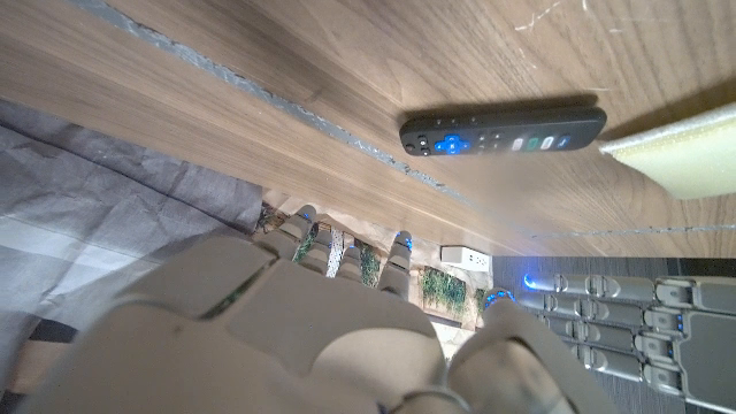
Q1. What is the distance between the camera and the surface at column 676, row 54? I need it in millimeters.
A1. I'd say 134 millimeters.

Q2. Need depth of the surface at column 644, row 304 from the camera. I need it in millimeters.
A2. Depth: 216 millimeters.

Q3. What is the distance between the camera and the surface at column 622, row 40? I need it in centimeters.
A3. The surface at column 622, row 40 sits about 13.2 centimeters away.

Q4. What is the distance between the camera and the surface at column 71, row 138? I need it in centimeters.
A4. The camera is 32.5 centimeters from the surface at column 71, row 138.

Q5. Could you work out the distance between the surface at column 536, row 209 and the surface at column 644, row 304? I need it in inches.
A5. I'd say 6.8 inches.

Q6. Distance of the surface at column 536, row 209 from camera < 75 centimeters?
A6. yes

